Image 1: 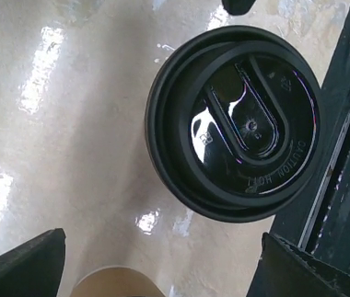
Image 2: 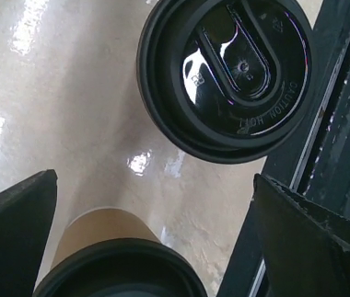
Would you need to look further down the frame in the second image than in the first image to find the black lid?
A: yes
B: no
B: no
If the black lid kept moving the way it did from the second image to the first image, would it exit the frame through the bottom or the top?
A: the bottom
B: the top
A: the bottom
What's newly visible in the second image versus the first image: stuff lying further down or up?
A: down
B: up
A: down
